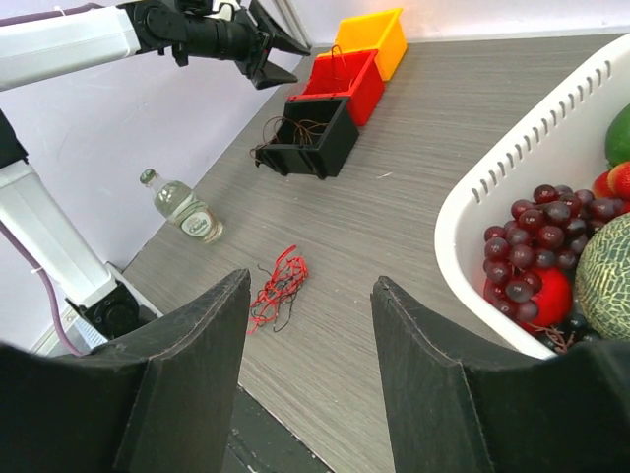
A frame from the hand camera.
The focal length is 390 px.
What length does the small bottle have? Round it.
17 cm
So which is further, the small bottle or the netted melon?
The small bottle
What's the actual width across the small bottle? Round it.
6 cm
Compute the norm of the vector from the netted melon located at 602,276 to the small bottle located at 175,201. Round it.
57 cm
